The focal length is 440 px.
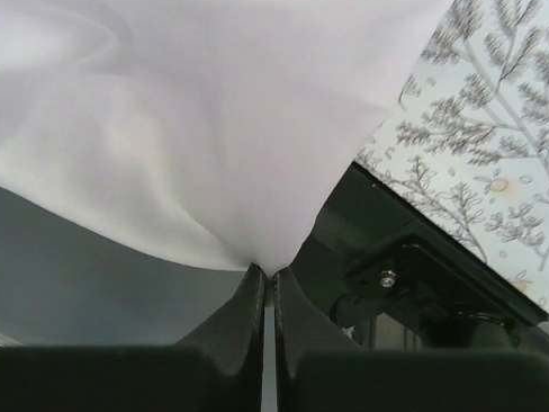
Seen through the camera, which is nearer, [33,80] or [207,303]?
[33,80]

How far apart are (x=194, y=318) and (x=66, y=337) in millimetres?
191

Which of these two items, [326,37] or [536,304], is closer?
[326,37]

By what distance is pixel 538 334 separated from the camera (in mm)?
331

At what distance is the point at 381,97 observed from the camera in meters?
0.20

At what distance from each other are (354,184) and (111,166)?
0.472 feet

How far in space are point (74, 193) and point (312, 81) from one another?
11.9 cm

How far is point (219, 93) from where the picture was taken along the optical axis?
0.20m

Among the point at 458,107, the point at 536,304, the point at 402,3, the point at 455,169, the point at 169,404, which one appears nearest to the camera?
the point at 169,404

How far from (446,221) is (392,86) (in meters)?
0.12

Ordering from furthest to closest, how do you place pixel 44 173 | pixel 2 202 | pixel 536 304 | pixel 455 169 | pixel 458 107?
pixel 2 202 > pixel 536 304 > pixel 455 169 > pixel 458 107 > pixel 44 173

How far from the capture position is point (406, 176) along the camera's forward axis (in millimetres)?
262

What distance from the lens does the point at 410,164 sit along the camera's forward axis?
0.26m

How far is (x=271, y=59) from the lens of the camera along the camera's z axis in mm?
190

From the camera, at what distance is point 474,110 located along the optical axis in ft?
0.74

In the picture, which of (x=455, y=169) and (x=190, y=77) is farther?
(x=455, y=169)

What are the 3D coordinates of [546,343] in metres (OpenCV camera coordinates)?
(0.209, 0.106, 0.335)

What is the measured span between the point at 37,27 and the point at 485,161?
0.767 ft

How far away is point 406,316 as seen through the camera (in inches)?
13.63

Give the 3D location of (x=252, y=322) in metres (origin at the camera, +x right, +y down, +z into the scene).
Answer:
(-0.005, 0.024, 0.091)

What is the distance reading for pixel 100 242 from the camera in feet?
1.21

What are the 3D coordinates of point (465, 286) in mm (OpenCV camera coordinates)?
(135, 57, 310)

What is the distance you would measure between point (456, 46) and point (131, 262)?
299mm
